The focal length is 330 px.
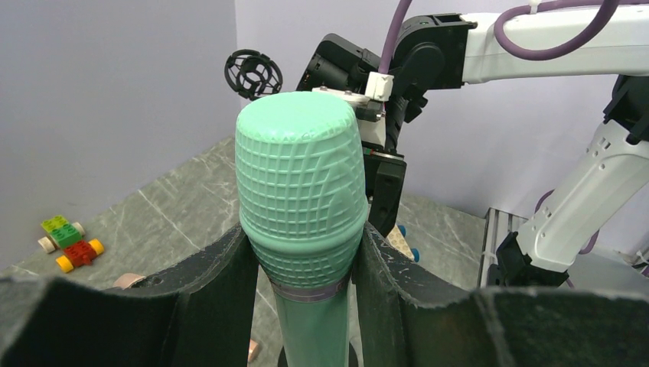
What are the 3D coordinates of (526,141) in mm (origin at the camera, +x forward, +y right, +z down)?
(665, 411, -89)

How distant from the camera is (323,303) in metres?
0.129

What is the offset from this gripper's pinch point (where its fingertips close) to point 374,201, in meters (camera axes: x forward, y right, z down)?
(0.141, 0.051, -0.003)

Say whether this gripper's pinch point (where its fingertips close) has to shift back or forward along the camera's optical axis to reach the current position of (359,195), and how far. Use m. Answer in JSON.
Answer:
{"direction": "back", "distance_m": 0.044}

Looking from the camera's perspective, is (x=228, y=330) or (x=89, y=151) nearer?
(x=228, y=330)

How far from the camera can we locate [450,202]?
809mm

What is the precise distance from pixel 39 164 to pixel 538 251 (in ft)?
2.503

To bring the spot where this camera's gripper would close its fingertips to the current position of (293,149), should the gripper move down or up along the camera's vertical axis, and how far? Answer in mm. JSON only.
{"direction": "up", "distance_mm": 27}

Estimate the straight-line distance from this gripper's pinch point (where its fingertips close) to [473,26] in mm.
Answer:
247

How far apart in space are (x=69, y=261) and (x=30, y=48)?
32.6cm

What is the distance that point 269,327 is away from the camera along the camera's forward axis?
0.492 meters

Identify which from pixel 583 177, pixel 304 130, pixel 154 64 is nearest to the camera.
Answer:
pixel 304 130

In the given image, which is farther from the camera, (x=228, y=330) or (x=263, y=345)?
(x=263, y=345)

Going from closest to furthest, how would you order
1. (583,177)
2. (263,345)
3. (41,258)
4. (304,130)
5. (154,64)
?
(304,130)
(583,177)
(263,345)
(41,258)
(154,64)

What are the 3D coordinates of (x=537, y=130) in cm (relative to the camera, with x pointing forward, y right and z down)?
(64.4, 42.1, -10.9)

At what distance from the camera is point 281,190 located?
9.4 centimetres

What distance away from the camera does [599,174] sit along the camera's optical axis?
36.0cm

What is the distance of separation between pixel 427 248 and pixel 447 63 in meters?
0.434

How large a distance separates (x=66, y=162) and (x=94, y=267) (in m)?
0.191

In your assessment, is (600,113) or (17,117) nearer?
(17,117)

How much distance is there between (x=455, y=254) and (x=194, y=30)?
0.727 m

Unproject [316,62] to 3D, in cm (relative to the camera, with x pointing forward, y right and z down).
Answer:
(33.0, -0.7, -12.3)

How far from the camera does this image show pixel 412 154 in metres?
0.788

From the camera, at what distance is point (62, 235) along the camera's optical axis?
538 millimetres

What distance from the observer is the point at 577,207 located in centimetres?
38.8

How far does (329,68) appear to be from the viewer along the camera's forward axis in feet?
1.086

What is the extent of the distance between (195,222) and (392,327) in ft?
2.114
